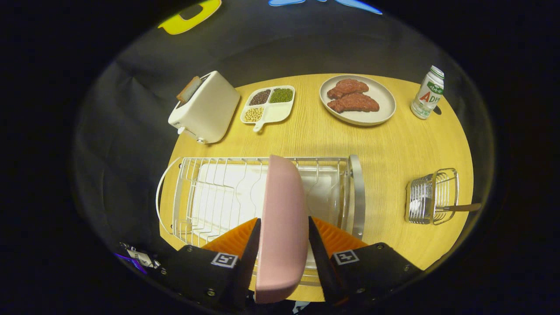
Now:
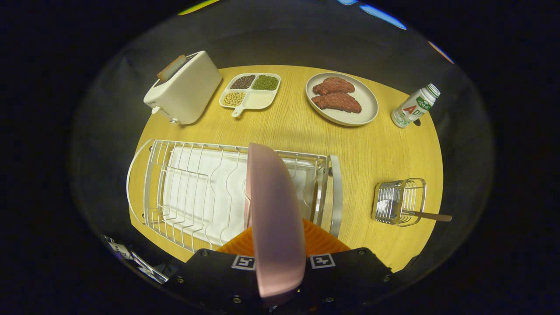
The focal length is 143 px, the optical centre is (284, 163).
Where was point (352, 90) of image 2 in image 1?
[366, 89]
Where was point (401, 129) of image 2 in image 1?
[424, 120]
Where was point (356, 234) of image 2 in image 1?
[389, 239]
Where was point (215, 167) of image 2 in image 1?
[240, 179]
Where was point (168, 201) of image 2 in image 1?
[196, 213]
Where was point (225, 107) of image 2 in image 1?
[246, 124]
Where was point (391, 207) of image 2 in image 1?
[424, 205]
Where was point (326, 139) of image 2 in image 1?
[349, 142]
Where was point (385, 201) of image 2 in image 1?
[417, 200]
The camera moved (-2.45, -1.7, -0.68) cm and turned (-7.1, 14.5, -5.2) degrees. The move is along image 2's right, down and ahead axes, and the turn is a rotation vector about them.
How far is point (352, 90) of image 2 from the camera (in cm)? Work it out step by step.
Match in image 1: (366, 89)
Lens distortion: too large to triangulate
Depth ≈ 33.2 cm
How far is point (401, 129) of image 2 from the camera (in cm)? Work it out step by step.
Match in image 1: (424, 120)
Lens distortion: too large to triangulate
Depth ≈ 30.9 cm
